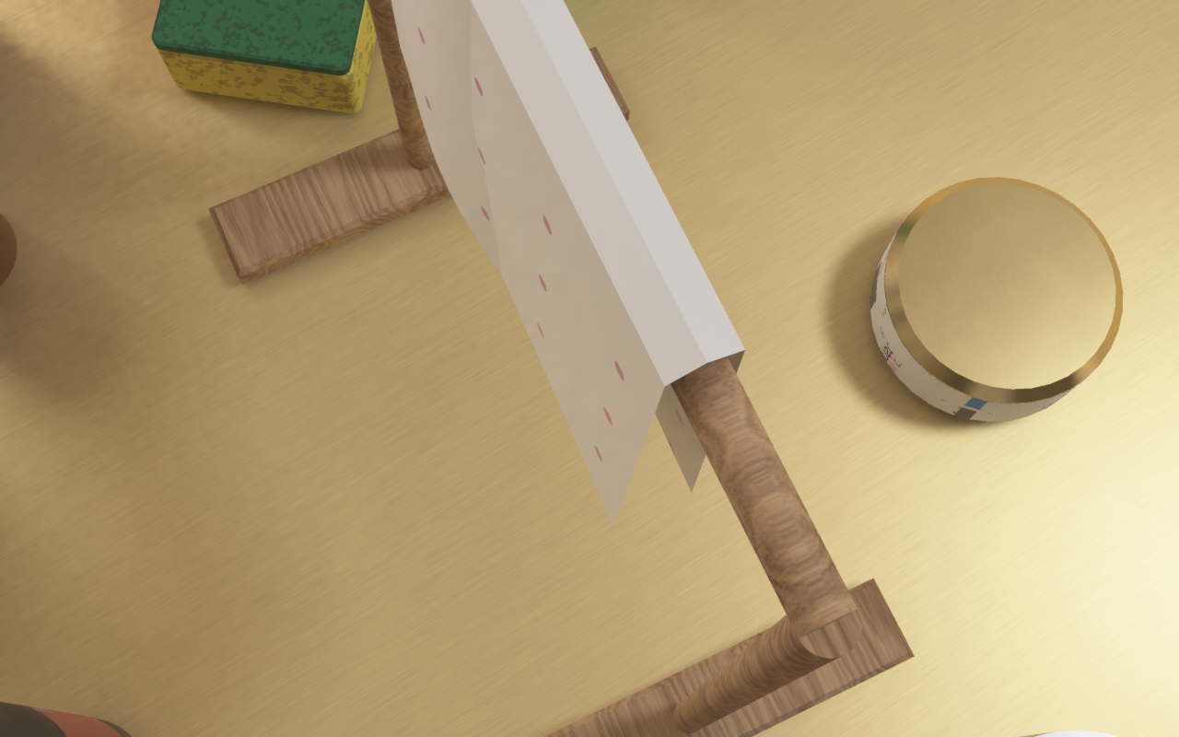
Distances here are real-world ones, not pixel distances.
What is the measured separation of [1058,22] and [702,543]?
0.837 feet

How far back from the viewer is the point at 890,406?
554mm

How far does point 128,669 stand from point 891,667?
0.26 m

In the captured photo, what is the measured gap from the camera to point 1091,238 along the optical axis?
536 mm

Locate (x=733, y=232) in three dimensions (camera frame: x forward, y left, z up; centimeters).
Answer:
(57.2, -5.5, 5.2)

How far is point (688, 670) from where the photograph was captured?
0.52 metres

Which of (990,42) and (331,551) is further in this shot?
(990,42)

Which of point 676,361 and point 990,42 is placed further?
point 990,42

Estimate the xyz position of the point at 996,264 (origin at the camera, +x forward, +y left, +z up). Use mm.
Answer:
(533, -144, 37)

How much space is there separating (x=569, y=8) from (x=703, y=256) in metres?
0.12

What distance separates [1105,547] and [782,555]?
1.122 feet

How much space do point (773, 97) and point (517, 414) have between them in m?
0.16

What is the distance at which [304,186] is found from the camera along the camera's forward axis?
561mm

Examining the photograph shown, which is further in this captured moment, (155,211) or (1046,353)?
(155,211)

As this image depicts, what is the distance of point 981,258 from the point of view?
53.3 centimetres

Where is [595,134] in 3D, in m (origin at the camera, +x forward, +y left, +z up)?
(0.254, -0.001, 0.040)

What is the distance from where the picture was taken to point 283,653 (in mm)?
526

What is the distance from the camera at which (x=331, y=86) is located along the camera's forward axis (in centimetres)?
56.0

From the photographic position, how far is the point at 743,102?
0.59 metres

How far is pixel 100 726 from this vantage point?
49.1 cm

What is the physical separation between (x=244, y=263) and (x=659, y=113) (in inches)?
6.63

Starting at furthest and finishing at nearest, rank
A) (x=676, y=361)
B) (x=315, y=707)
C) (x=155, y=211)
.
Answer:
(x=155, y=211)
(x=315, y=707)
(x=676, y=361)

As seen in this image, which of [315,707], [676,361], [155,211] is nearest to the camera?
[676,361]
